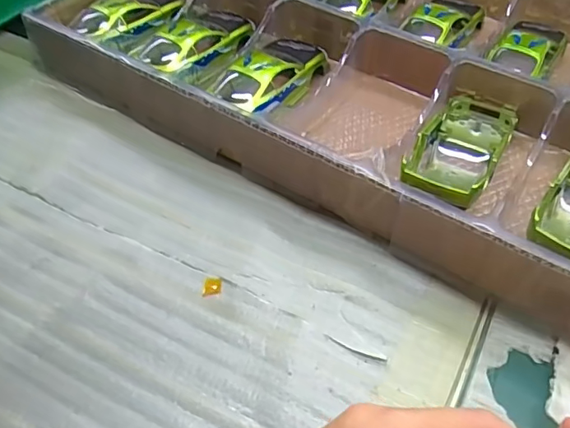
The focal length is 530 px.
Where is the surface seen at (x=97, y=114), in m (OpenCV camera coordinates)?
(-0.151, -0.080, 0.437)

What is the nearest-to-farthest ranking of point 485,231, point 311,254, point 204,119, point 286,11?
point 485,231 < point 311,254 < point 204,119 < point 286,11

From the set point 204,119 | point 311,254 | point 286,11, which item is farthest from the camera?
point 286,11

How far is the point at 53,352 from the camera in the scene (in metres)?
0.300

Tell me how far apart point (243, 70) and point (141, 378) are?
0.236 m

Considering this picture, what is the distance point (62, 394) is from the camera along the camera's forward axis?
0.930 ft

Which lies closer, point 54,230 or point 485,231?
point 485,231

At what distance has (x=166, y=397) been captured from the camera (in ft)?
0.923

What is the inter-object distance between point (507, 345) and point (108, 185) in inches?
11.19

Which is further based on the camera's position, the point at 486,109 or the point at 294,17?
the point at 294,17

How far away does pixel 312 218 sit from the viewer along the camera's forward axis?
35.8cm

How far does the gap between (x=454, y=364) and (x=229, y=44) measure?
1.048ft

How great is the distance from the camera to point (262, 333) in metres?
0.300

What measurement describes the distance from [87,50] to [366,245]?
26.2 centimetres

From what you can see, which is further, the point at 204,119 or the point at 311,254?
the point at 204,119

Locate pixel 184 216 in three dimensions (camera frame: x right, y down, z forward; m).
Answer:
(-0.068, 0.002, 0.363)

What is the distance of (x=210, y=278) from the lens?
0.326 metres

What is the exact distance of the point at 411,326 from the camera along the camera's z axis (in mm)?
303

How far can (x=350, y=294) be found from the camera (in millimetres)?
314

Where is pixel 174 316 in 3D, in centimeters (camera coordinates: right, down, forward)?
(-6.5, 6.1, 31.6)

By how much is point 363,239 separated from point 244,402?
128 mm

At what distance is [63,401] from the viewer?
0.281m

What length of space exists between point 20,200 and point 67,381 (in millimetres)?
145
